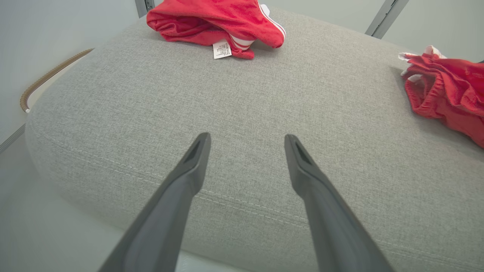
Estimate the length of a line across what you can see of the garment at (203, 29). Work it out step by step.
True size ≈ 19.2 cm
Edges: (154, 29), (284, 29)
Size in pixels = 284 - 154 = 130 px
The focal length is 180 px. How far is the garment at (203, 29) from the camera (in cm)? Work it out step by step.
Distance = focal length * true size / size in pixels = 180 * 19.2 / 130 = 26.6 cm
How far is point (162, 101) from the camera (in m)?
0.213
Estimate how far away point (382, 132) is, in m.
0.229
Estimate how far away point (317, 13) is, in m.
0.745
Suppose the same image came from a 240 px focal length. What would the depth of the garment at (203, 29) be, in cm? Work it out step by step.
Distance = focal length * true size / size in pixels = 240 * 19.2 / 130 = 35.4 cm
